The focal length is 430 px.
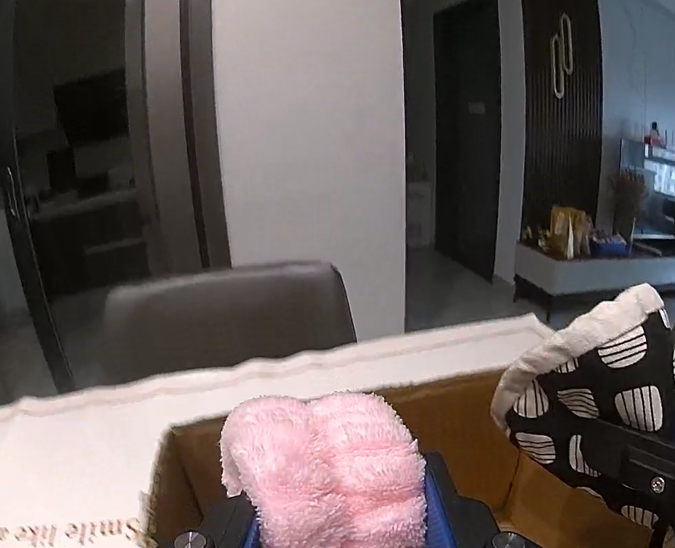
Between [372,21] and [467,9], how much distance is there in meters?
1.942

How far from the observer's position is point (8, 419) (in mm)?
432

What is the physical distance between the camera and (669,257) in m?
2.287

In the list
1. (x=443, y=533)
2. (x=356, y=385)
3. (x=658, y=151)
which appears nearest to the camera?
(x=443, y=533)

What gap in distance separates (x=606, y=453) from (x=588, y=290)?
97.46 inches

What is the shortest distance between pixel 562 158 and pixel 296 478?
275.1 centimetres

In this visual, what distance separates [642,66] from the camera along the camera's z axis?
224.4 centimetres

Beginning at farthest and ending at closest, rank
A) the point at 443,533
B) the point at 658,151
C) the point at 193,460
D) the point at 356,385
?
the point at 658,151 → the point at 356,385 → the point at 193,460 → the point at 443,533

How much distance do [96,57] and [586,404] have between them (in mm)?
3606

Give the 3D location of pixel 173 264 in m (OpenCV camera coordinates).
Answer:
(-0.586, -0.050, 1.455)

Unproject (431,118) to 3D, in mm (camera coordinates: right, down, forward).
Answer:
(772, -1340, 3389)

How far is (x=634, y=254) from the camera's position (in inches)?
88.63

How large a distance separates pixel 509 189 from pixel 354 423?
2688 millimetres

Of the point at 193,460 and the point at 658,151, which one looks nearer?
the point at 193,460

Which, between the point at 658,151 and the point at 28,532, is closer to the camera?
the point at 28,532

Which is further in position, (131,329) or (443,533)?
(131,329)

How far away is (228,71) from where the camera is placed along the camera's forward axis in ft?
3.740

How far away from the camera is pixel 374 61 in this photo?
1229 mm

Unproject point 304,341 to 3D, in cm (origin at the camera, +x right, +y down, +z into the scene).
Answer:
(-4.6, 9.3, 58.2)

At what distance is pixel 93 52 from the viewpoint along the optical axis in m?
2.576

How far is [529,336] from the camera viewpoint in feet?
1.920

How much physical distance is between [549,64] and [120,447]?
270.3 cm

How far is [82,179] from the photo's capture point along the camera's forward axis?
296.3 cm
